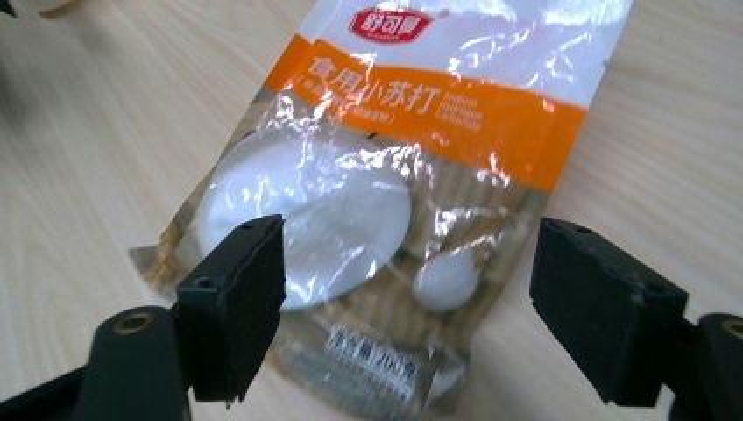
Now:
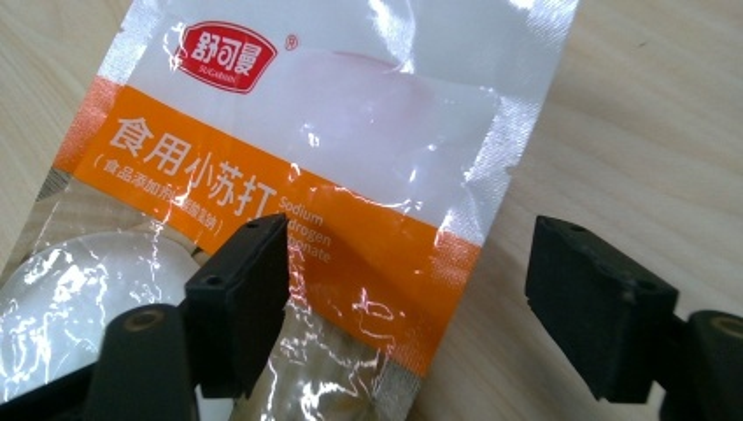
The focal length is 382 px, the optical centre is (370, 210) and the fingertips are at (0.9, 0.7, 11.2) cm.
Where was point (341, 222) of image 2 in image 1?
[490, 101]
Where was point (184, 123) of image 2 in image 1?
[357, 64]
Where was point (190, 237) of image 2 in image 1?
[363, 129]
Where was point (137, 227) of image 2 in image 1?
[323, 123]
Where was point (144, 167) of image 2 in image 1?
[330, 87]
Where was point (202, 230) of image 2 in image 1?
[375, 123]
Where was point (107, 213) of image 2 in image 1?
[303, 113]
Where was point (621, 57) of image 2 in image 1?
[648, 45]
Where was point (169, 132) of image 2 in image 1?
[347, 68]
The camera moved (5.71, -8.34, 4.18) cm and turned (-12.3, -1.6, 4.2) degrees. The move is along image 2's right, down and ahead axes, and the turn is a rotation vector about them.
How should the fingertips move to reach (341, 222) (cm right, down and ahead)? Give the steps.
Same point in image 1: (490, 101)
Lens distortion: small
Corrected for the turn = (490, 101) rotated by (12.3, 1.6, -4.2) degrees = (501, -7)
Parallax in y = -7 - 222 = -229 px
Pixels from centre = -7 - 210 = -217 px
Depth = (focal length * move down - pixels from centre * move ahead) / parallax = (382 * (-8.34) - (-217) * 4.18) / (-229) = (-3185.88 - (-907.06)) / (-229) = -2278.82 / (-229) = 10.0 cm
Right of the camera = (x - centre x) * depth / focal length = (341 - 370) * 10.0 / 382 = -0.8 cm
Down from the camera = (y - centre y) * depth / focal length = (222 - 210) * 10.0 / 382 = 0.3 cm
Offset = (right, down, depth) - fingertips = (-0.8, 0.3, 10.0) - (0.9, 0.7, 11.2) = (-1.7, -0.4, -1.2) cm
Between the fingers? yes
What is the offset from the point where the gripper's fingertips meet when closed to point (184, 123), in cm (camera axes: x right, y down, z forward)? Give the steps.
Same point in image 1: (357, 64)
Lens distortion: small
Corrected for the turn = (357, 64) rotated by (12.3, 1.6, -4.2) degrees = (352, -39)
Parallax in x = 352 - 184 = 168 px
Pixels from centre = 352 - 370 = -18 px
Depth = (focal length * move right - pixels from centre * move ahead) / parallax = (382 * 5.71 - (-18) * 4.18) / 168 = (2181.22 - (-75.24)) / 168 = 2256.46 / 168 = 13.4 cm
Right of the camera = (x - centre x) * depth / focal length = (184 - 370) * 13.4 / 382 = -6.5 cm
Down from the camera = (y - centre y) * depth / focal length = (123 - 210) * 13.4 / 382 = -3.1 cm
Offset = (right, down, depth) - fingertips = (-6.5, -3.1, 13.4) - (0.9, 0.7, 11.2) = (-7.4, -3.8, 2.2) cm
Between the fingers? no
